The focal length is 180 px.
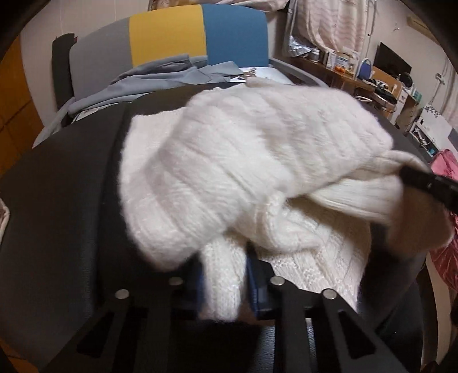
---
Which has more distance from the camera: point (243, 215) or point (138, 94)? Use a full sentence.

From the camera's viewpoint, the farther of point (138, 94) and point (243, 215) is point (138, 94).

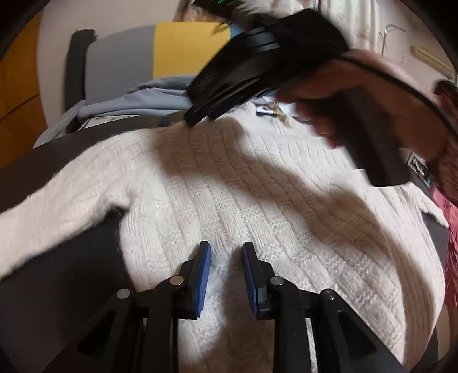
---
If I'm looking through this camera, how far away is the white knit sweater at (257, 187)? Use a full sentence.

In camera coordinates, the white knit sweater at (257, 187) has a depth of 0.170 meters.

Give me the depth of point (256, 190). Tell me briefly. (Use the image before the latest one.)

Measured from the camera, point (256, 190) is 0.085 meters away.

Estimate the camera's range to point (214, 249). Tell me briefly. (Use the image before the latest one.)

Point (214, 249) lies at roughly 0.095 meters from the camera.

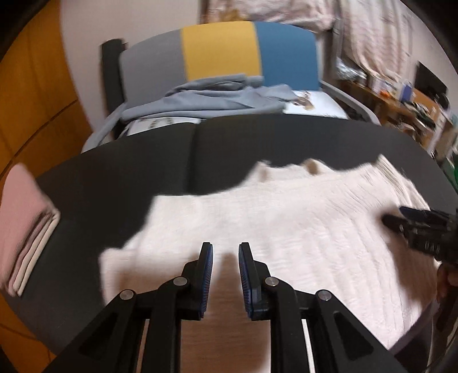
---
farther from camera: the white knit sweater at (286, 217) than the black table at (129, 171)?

no

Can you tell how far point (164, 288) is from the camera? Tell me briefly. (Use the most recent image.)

Point (164, 288) appears at a camera distance of 0.071 meters.

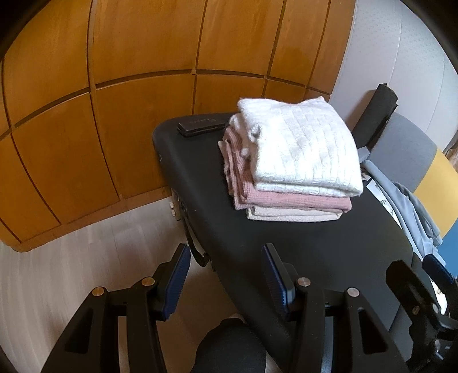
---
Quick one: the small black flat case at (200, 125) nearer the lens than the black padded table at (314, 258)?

no

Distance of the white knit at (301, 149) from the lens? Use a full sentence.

The range from the camera to the white knit at (301, 149) is 0.248 meters.

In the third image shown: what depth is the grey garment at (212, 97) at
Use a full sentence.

Seen from the camera, the grey garment at (212, 97) lies at a depth of 0.664 meters.

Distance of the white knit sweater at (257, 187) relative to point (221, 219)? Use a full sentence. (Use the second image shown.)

The real-world distance between point (221, 219) and the white knit sweater at (257, 187) is approximately 0.055 meters.

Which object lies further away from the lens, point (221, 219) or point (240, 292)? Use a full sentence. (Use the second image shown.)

Comparing point (240, 292) and point (221, 219), the more distant object is point (221, 219).

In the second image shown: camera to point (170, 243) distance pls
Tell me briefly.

The image puts point (170, 243) at a depth of 0.122 meters.

